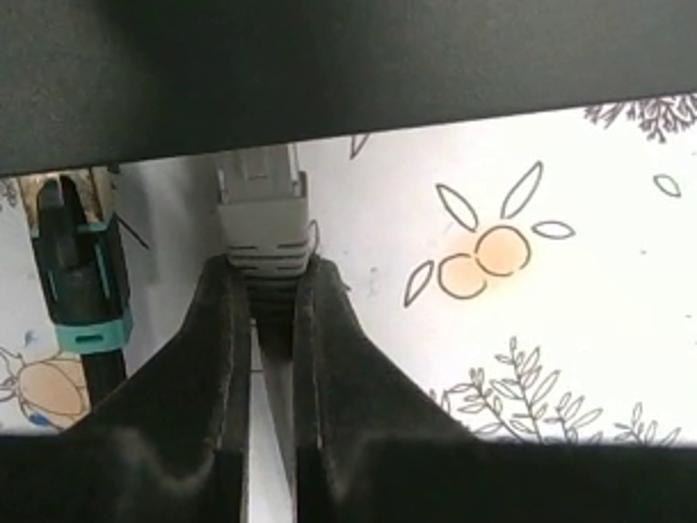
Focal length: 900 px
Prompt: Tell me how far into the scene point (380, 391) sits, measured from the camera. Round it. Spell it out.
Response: nine centimetres

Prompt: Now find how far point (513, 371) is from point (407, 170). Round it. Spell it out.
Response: four centimetres

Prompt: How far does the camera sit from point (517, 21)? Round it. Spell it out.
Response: eleven centimetres

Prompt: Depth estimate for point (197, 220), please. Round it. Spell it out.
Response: fifteen centimetres

